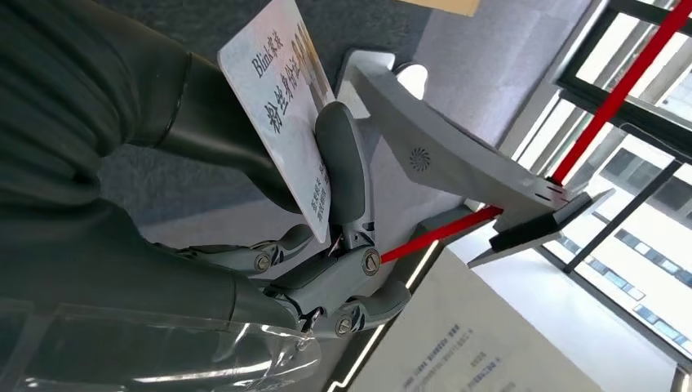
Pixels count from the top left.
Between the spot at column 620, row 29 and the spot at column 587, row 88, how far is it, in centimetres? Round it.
Best guess: 50 centimetres.
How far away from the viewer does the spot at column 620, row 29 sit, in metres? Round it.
2.82 metres, roughly.
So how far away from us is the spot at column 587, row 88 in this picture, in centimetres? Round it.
Maybe 291 centimetres.
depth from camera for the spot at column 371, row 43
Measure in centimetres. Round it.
I'd estimate 144 centimetres.
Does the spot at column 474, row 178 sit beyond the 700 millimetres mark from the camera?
Yes
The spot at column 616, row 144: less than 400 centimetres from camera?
Yes
